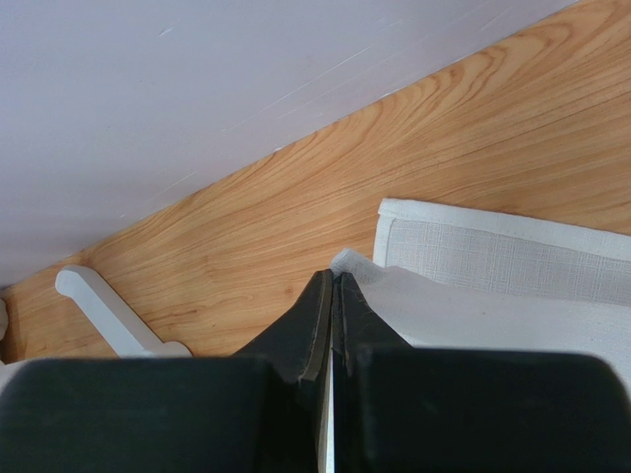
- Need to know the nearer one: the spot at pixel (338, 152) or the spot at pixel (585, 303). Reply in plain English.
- That's the spot at pixel (585, 303).
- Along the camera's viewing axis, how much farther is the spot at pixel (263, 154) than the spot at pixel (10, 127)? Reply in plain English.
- Close to 0.091 m.
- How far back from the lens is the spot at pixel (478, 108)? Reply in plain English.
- Depth: 0.215 m.
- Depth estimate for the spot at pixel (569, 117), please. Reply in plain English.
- Somewhere near 0.189 m.
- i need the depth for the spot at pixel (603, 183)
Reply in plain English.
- Estimated at 0.180 m.
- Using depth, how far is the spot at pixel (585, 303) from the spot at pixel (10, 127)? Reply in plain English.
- Roughly 0.285 m.
